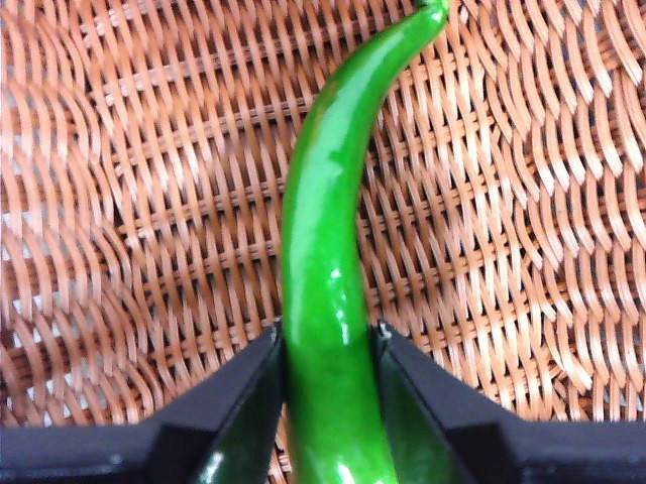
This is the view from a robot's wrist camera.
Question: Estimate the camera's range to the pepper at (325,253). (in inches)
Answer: Approximately 4.5 in

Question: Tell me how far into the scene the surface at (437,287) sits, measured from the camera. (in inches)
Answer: Approximately 6.2 in

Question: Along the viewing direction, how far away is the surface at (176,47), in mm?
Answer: Approximately 155 mm

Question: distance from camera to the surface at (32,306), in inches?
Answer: Approximately 5.5 in

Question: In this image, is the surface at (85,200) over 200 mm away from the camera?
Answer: Nope

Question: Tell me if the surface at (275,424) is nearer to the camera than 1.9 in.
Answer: Nope

